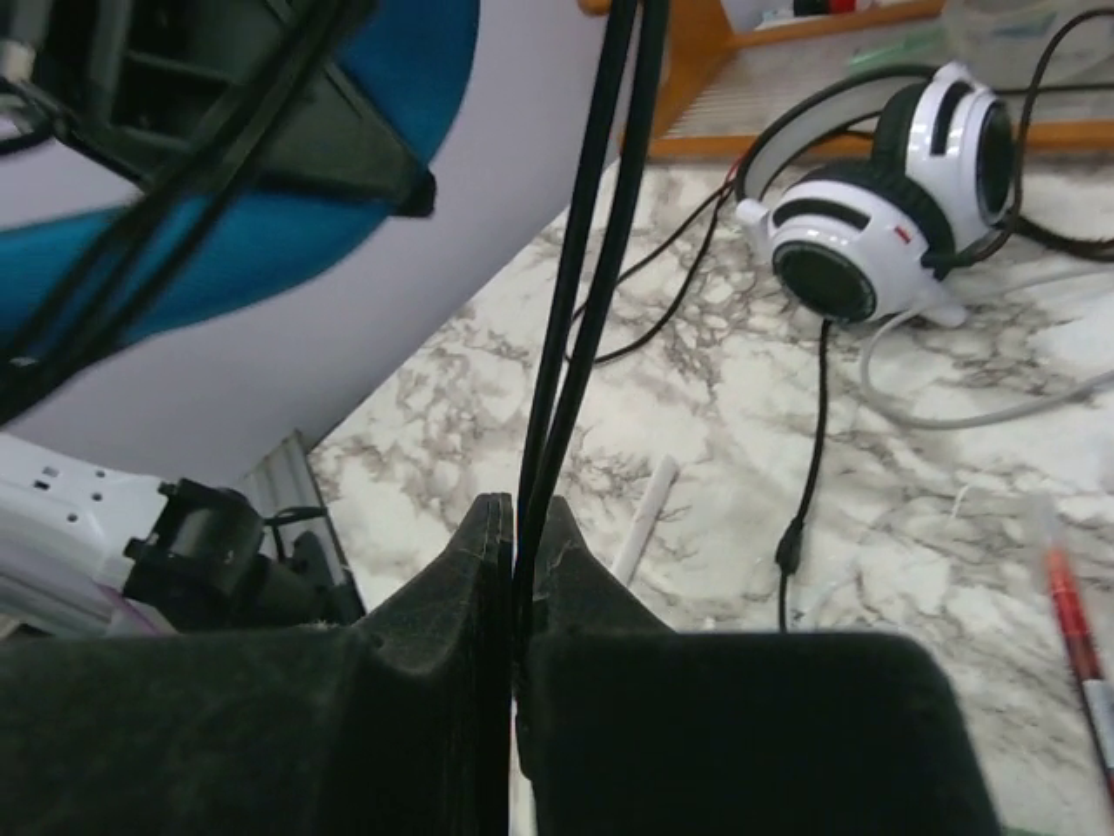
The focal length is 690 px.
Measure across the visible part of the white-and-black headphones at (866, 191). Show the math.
Physical span ≈ 17.1 cm
Edges: (735, 187), (1008, 196)
Span in pixels = √((1008 − 735)² + (196 − 187)²) = 273 px
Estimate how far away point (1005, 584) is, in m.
0.291
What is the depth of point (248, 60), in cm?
18.7
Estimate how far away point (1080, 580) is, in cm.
27.7
